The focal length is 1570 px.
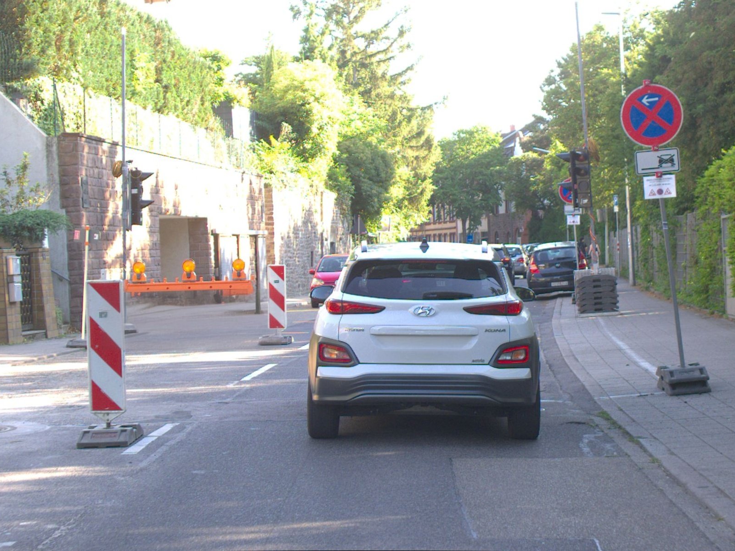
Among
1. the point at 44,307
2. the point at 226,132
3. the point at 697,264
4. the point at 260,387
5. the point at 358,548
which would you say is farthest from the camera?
the point at 226,132

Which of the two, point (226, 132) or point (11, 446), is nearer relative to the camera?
point (11, 446)

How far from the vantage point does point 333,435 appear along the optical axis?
11820mm

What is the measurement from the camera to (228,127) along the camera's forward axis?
159 ft

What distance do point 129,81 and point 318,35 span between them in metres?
40.1

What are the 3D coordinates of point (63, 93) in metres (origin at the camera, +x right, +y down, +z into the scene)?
(-6.22, -3.69, 32.15)

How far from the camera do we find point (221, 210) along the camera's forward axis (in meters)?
41.4

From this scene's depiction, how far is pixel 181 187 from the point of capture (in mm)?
37267

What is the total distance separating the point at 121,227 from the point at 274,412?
18.3 m

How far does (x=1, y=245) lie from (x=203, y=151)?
1710 cm

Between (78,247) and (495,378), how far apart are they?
20.4m

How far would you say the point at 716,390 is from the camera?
48.9 feet

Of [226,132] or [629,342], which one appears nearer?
[629,342]

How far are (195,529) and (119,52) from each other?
94.9ft

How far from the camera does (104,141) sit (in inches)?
1232

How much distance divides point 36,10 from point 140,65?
19.3 ft

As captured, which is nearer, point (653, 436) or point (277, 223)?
point (653, 436)

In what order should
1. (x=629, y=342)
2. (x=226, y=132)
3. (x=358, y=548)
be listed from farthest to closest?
(x=226, y=132), (x=629, y=342), (x=358, y=548)

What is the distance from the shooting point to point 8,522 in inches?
348

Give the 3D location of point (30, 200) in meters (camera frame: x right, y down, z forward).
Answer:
(-6.54, -1.44, 30.47)

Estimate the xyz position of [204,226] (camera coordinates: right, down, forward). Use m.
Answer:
(-4.30, -1.30, 41.48)

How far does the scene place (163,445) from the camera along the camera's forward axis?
40.0 ft

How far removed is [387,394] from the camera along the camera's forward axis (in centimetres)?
1142
